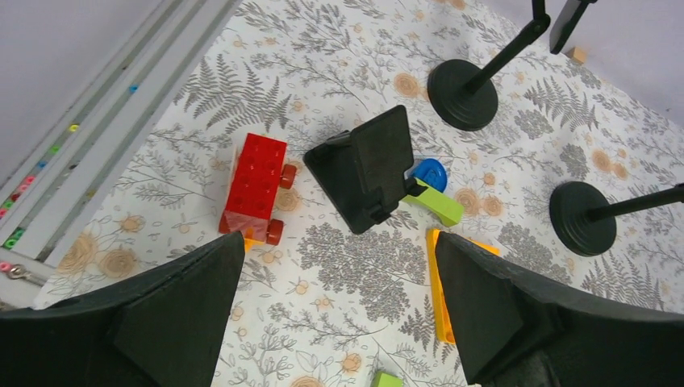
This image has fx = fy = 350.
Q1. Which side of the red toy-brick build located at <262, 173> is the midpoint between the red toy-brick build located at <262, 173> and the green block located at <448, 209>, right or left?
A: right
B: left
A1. A: right

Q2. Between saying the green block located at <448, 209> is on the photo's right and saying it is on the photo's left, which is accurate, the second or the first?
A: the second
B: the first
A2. B: the first

